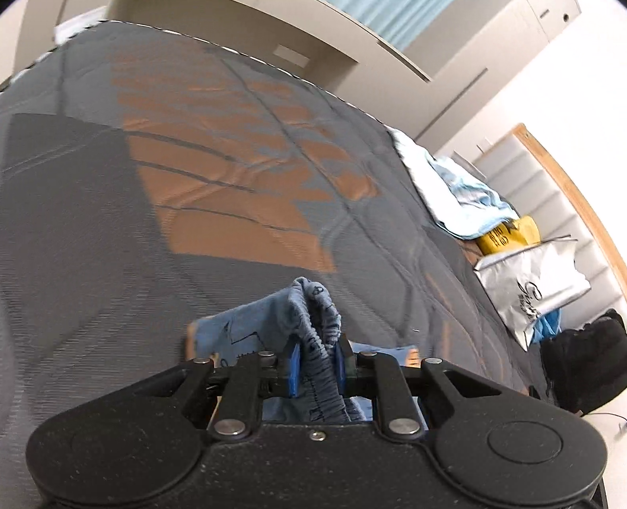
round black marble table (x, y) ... Not in view
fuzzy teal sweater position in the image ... Fuzzy teal sweater not found
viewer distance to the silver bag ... 708 millimetres
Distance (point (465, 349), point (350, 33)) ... 1603 millimetres
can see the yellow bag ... True
